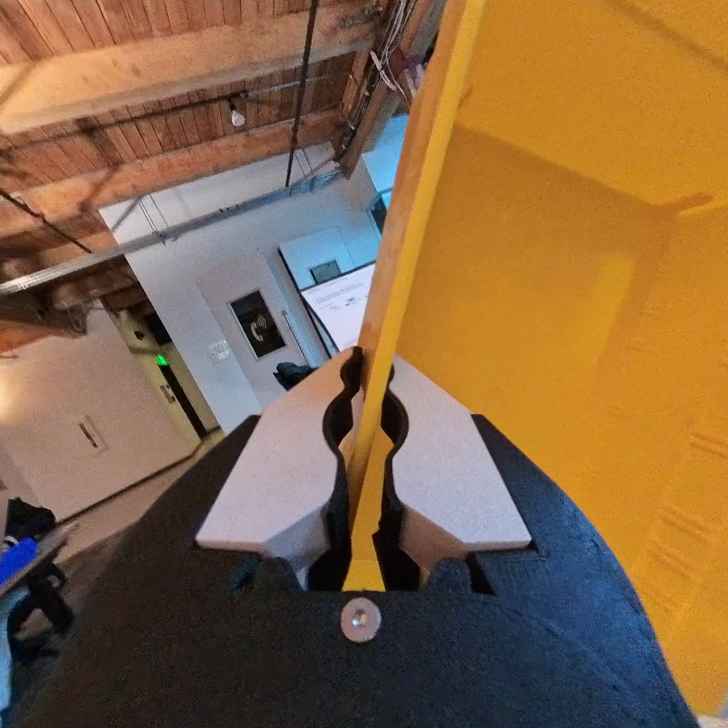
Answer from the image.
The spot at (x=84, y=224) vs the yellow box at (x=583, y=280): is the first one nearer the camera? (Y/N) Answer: N
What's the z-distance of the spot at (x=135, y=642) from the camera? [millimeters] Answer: Approximately 50 millimeters.
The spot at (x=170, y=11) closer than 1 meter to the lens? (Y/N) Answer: N
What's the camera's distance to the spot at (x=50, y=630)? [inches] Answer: Maybe 87.8 inches.
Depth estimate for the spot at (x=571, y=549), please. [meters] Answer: 0.060 meters or so.
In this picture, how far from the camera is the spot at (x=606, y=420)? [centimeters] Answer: Somewhere near 22.9 centimeters.
